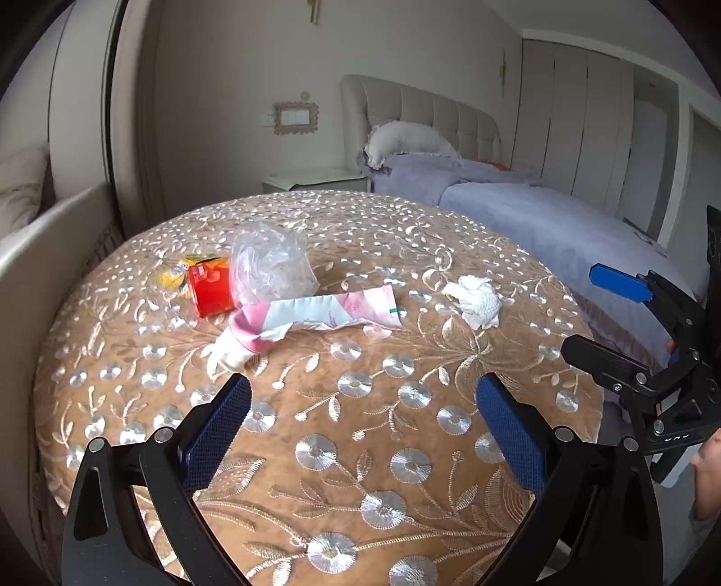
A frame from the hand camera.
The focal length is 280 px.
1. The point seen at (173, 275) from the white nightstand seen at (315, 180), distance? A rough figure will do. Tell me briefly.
Around 1141mm.
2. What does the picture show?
A gripper faces a cloth-covered table holding a squeezed tube, crumpled plastic, wrappers and a white tissue in a bedroom.
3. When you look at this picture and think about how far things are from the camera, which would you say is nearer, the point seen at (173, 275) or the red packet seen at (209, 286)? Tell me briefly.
The red packet is nearer.
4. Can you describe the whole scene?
A round table with a shiny tan embroidered cloth holds a flattened pink and white tube, crumpled clear plastic, red and yellow packaging and a crumpled white tissue. Black gripper jaws with blue pads reach in from the bottom, and another gripper is at the right. Behind the table are a bed with a tufted headboard, a nightstand and tall pale wardrobe doors.
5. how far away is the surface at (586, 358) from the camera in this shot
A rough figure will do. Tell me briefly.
Estimated at 104mm.
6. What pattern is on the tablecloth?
Embroidered flowers and leaves
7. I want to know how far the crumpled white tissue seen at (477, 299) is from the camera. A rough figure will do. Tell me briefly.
It's roughly 245mm from the lens.
